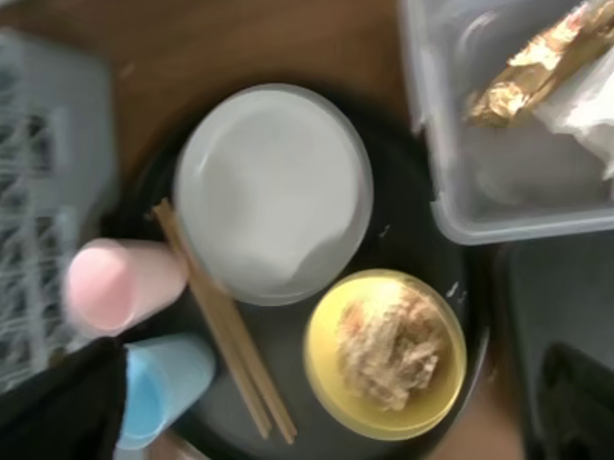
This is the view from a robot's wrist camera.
Input: In the wrist camera, up or down from the end effector centerline, how far is the yellow bowl near 373,422?
1: 25.7 centimeters up
2: 25.7 centimeters down
Output: 2
Input: How much does the wrist need to advance for the fingertips to be even with the pink cup near 126,274?
1: 60.6 centimeters
2: 27.6 centimeters
Output: 2
Input: how far sideways is the pink cup near 126,274 from the tool tip
1: 17.3 centimeters left
2: 17.3 centimeters right
Output: 1
